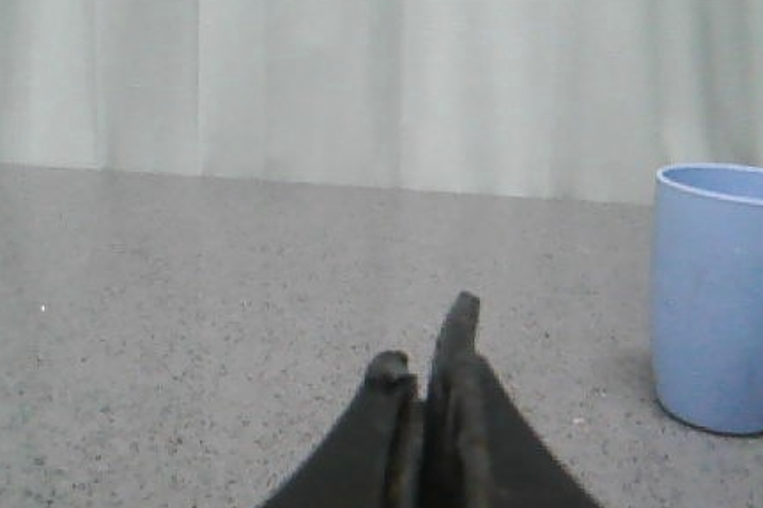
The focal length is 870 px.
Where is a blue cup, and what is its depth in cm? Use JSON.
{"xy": [746, 238], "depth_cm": 34.4}
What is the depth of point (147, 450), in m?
0.337
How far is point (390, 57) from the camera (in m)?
0.773
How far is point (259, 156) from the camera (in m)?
0.789
